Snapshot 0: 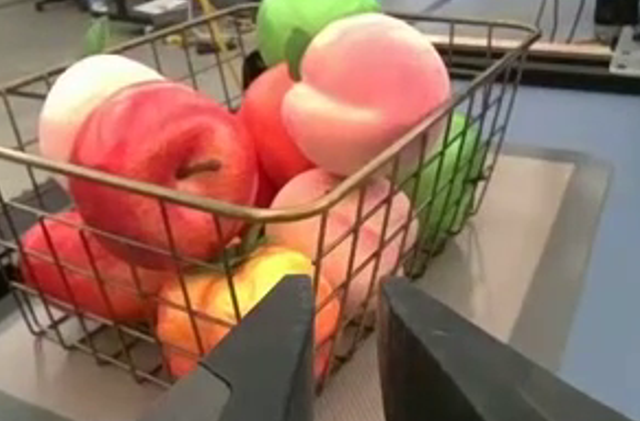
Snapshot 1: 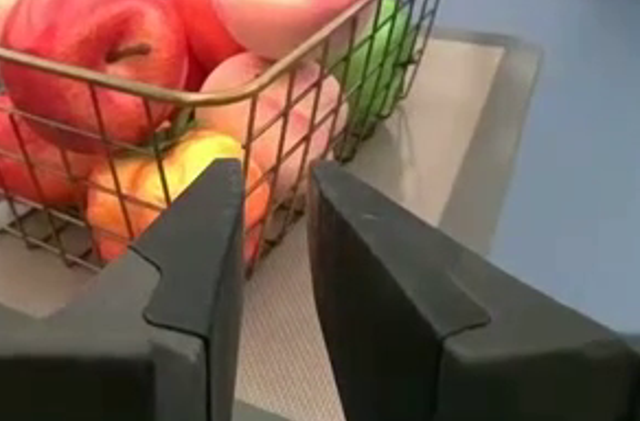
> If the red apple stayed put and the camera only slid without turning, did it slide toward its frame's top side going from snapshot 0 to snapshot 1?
No.
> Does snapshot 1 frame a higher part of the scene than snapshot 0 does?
No.
